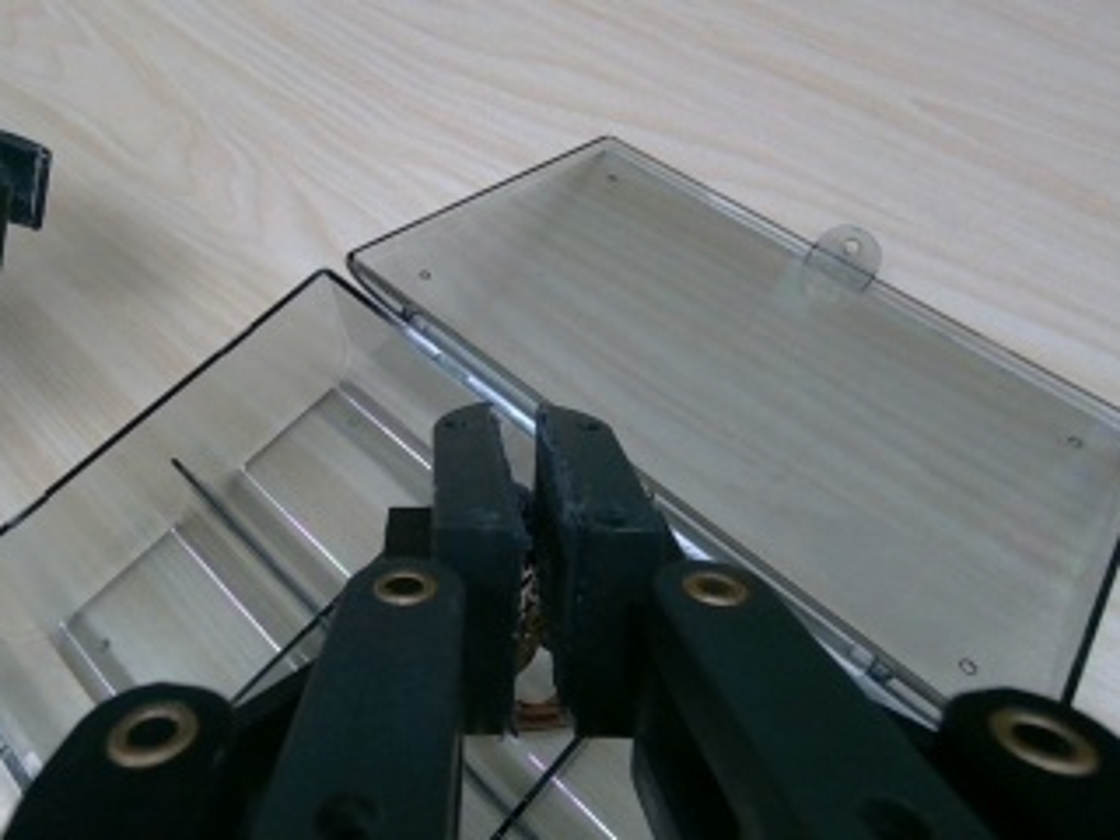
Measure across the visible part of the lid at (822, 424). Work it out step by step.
Actual size ≈ 20.8 cm
Opposite edges: (483, 194), (1097, 610)
Size in pixels = √((1097 − 483)² + (610 − 194)²) = 742 px
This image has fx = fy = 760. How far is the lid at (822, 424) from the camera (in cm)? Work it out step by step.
Distance from the camera = focal length × actual size / size in pixels = 760 × 20.8 / 742 = 21.3 cm
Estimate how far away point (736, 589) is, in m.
0.063
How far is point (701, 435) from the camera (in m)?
0.213
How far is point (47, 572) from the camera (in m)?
0.187
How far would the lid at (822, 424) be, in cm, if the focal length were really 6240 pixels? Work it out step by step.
Distance from the camera = focal length × actual size / size in pixels = 6240 × 20.8 / 742 = 174.9 cm
